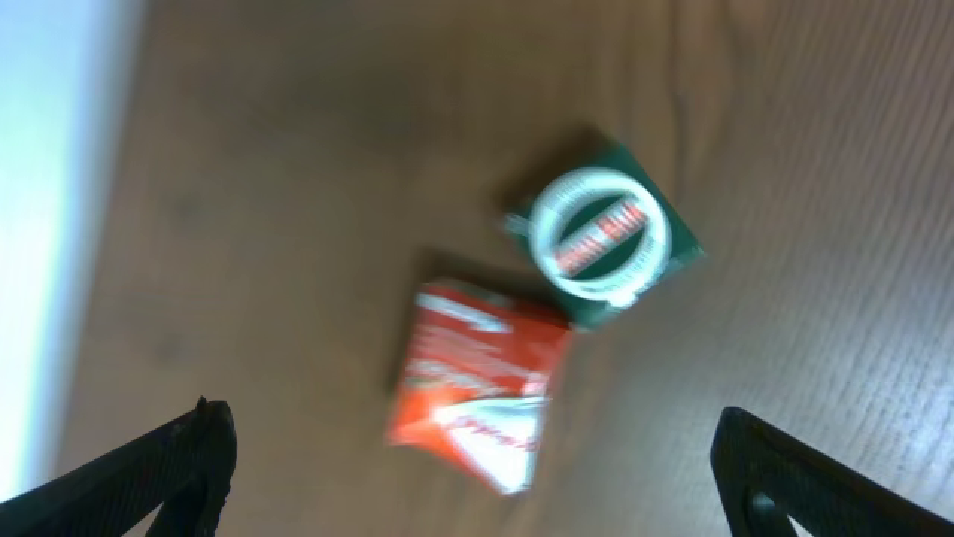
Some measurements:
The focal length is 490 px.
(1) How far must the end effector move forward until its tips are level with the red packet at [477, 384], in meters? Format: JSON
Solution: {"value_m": 0.109}
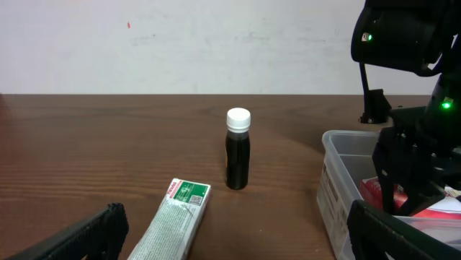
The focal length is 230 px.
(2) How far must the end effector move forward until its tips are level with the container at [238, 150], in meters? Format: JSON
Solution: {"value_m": 0.189}
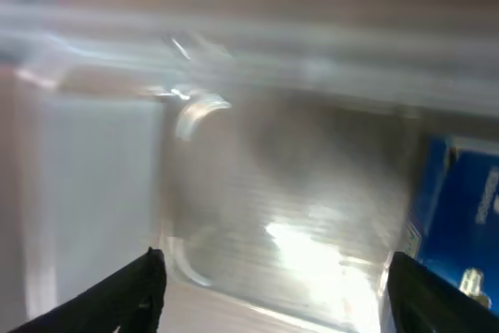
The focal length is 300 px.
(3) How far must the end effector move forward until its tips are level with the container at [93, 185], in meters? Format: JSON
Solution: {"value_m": 0.082}
